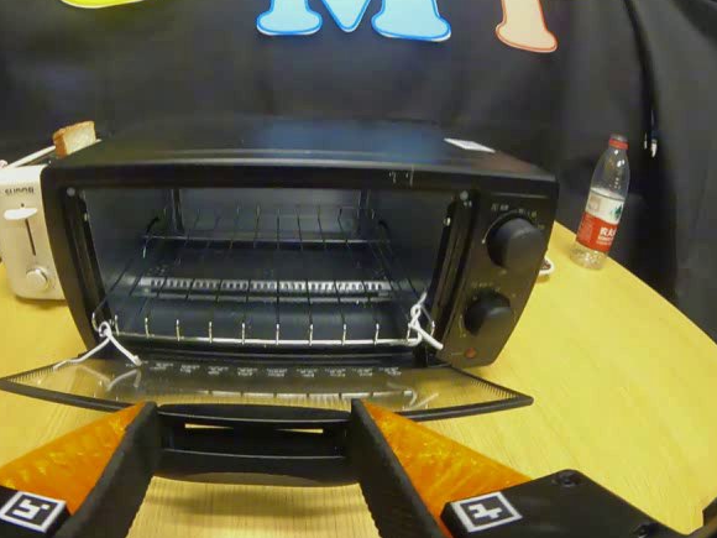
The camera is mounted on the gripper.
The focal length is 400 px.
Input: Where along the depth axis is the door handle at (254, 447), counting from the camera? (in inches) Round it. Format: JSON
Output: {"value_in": 5}
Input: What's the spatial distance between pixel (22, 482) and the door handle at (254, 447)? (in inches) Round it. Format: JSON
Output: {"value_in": 4}
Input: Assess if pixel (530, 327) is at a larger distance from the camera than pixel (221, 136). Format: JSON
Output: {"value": true}
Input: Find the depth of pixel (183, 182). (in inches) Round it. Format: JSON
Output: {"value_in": 7}
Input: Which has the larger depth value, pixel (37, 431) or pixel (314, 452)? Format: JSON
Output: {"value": "pixel (37, 431)"}
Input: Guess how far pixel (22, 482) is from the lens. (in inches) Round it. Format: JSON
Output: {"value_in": 2}
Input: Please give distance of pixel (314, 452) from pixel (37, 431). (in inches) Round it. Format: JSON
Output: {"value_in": 8}
